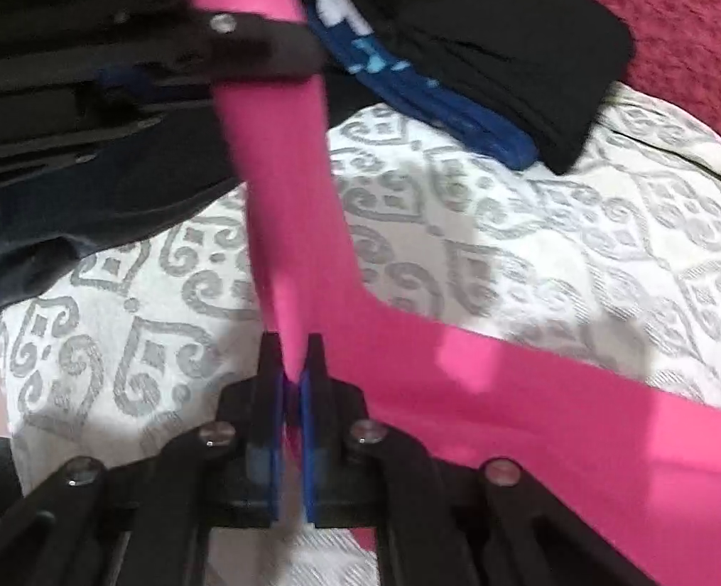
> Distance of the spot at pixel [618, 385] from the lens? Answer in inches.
Roughly 7.3 inches.
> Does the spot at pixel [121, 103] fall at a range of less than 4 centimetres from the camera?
No.
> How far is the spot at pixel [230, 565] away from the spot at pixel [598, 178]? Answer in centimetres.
Roughly 35.4 centimetres in a straight line.
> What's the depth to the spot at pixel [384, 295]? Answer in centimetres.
Its depth is about 24.4 centimetres.
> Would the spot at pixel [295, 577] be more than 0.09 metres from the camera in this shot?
Yes.
